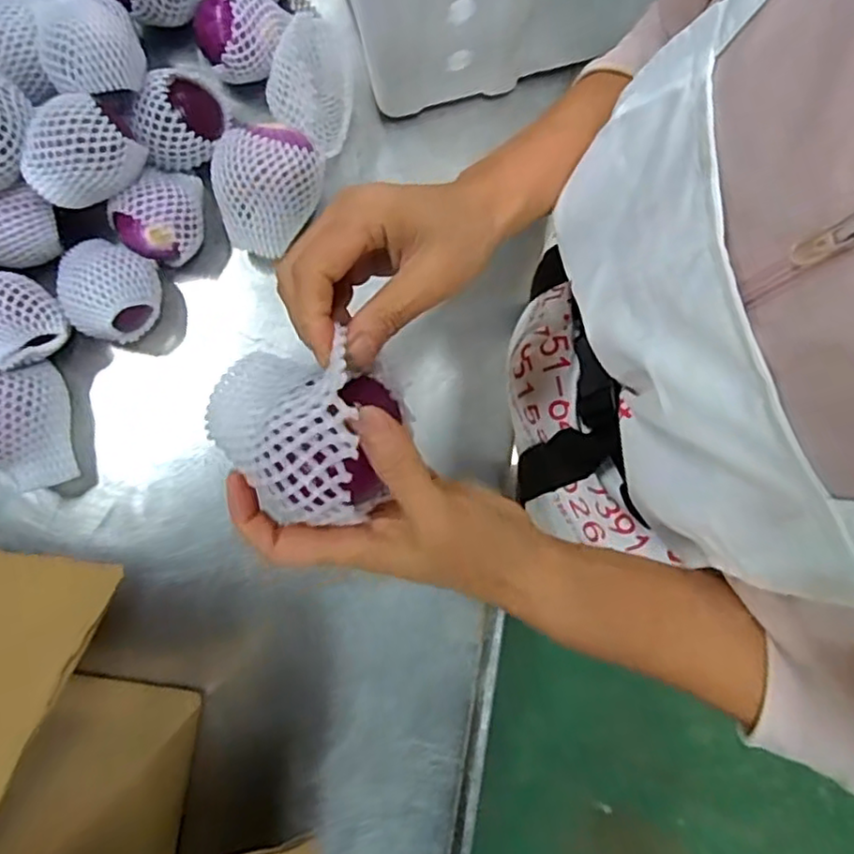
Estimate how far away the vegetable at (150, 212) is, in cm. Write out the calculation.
Endpoints: (156, 170), (157, 263)
Physical size ~ 7.9 cm
Apparent size = sqrt((157 - 156)**2 + (263 - 170)**2) = 93 px
Focal length ~ 650 px
Depth = focal length * physical size / apparent size = 650 * 7.9 / 93 = 55.2 cm
